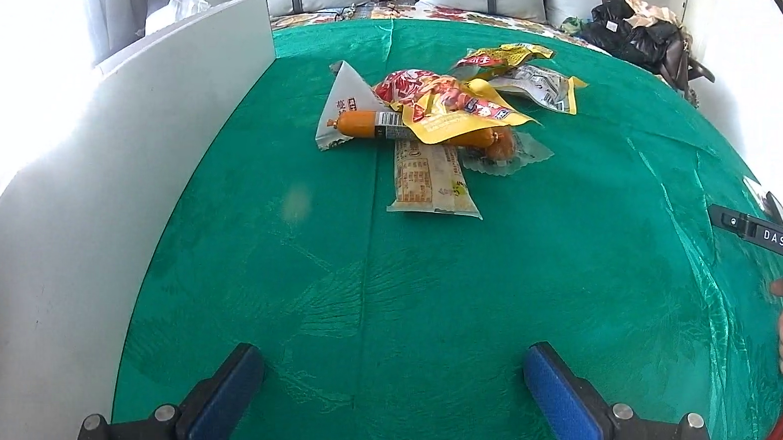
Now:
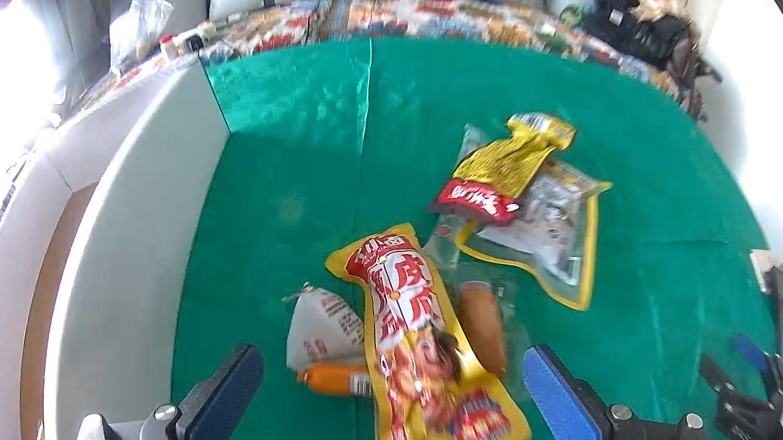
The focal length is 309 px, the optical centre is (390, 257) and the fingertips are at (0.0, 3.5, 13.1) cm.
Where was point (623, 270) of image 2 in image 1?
[610, 133]
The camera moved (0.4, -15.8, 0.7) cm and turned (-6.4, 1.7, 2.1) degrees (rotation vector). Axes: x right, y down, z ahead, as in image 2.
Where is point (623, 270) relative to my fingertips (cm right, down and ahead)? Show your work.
Same point in image 1: (610, 133)
Lens distortion: too large to triangulate
Estimated depth ≈ 20.2 cm
Right of the camera ≈ 19.3 cm
Down from the camera ≈ 1.0 cm
From the fingertips = (right, down, depth) − fingertips = (19.3, 1.0, 20.2) − (0.0, 3.5, 13.1) = (19.3, -2.5, 7.1) cm
Between the fingers? no
